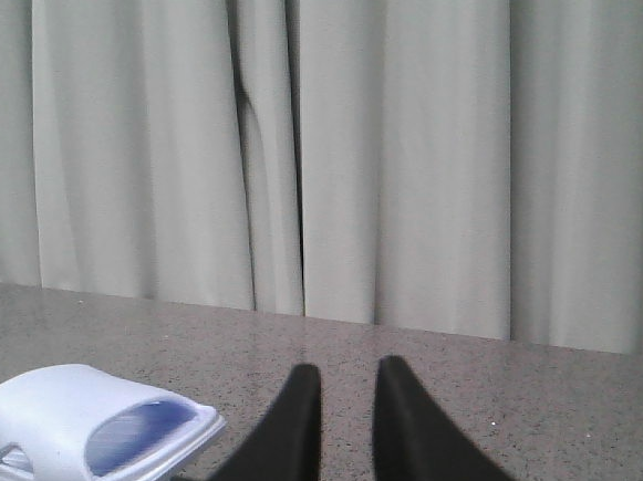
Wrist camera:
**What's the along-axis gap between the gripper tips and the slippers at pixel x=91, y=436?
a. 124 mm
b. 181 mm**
a.

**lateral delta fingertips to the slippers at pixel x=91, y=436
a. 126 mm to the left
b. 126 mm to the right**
a.

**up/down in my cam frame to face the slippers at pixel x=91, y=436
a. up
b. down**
b.

